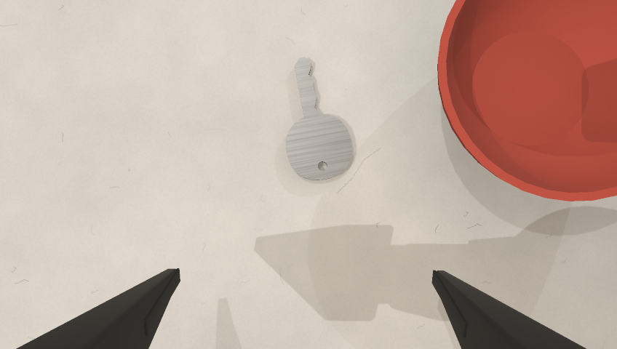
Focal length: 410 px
(1) please estimate depth for the bowl at column 535, row 92
No need to be exact.
Solution: It's roughly 174 mm from the lens.
(2) What's the depth to the spot at pixel column 569, row 331? No need to be exact.
Solution: Approximately 173 mm.
(3) Is the key at column 316, row 134 at less than 79 mm from the camera? Yes or no?
Solution: no
(4) Camera-to-spot at pixel column 567, row 321 range? No need to be exact.
Solution: It's about 173 mm away.
(5) Depth reading at the spot at pixel column 97, row 69? No need to be exact.
Solution: Roughly 180 mm from the viewpoint.
(6) What distance separates the spot at pixel column 208, row 85 from the camera? No need to be exact.
Solution: 179 mm from the camera.
(7) What depth does the camera see the spot at pixel column 17, row 307 at? No need to be exact.
Solution: 176 mm, roughly.
